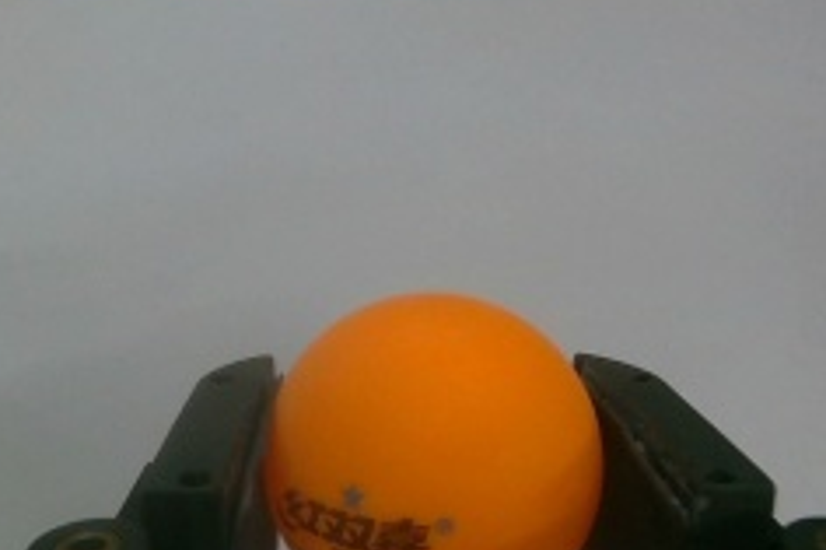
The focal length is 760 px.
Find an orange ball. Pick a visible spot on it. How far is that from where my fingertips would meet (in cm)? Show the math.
Where the fingertips would meet: pixel (415, 422), depth ≈ 11.4 cm
Orange ball: pixel (435, 443), depth ≈ 6.9 cm
Forward = object depth - fingertip depth = 6.9 - 11.4 = -4.5 cm
Right of the fingertips ≈ -0.2 cm
Down from the fingertips ≈ -0.1 cm
Distance = √(forward² + right² + down²) = √((-4.5)² + (-0.2)² + (-0.1)²) = 4.5 cm
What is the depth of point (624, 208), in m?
0.282
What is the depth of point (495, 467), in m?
0.069
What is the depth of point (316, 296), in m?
0.229
